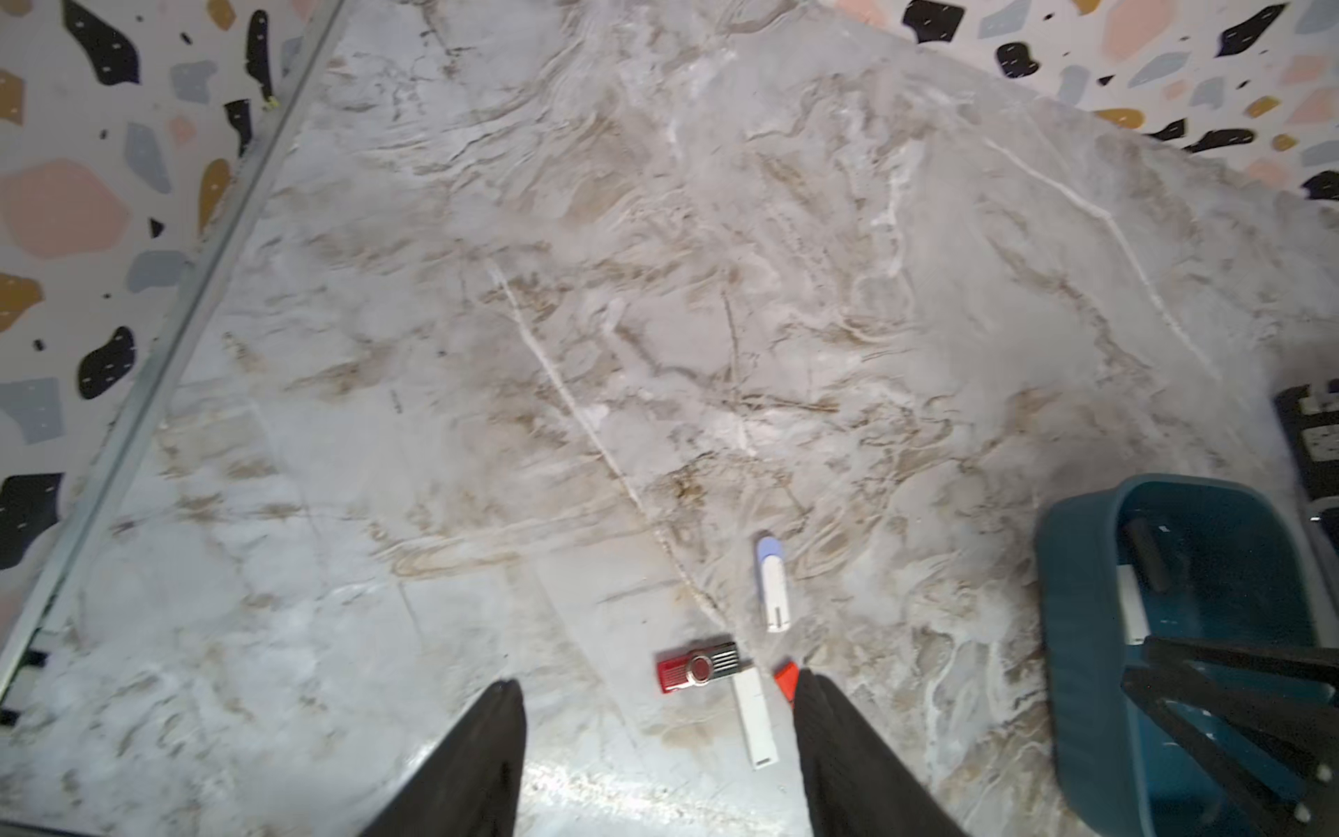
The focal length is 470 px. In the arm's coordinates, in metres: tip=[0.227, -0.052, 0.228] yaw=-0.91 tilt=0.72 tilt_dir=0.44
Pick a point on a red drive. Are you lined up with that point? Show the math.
Red drive: at (708, 664)
Where the gripper would land if lowered vertically: (600, 597)
Offset right in the picture: about 0.070 m
Offset up in the picture: about -0.039 m
Picture right, in the arm's axes = (cos(yaw), sin(yaw)) = (cos(-0.91), sin(-0.91)) = (0.614, -0.790)
Picture up, in the arm's axes = (-sin(yaw), cos(yaw)) = (0.790, 0.614)
Move = offset right * picture right + offset up * picture up = 0.070 * (0.614, -0.790) + (-0.039) * (0.790, 0.614) = (0.012, -0.079) m
Goal = tip + move = (0.227, -0.052) + (0.012, -0.079) = (0.239, -0.131) m
Distance to move = sqrt(0.012^2 + (-0.079)^2) = 0.080 m
Lined up (within 0.02 m)? 0.080 >= 0.02, so no
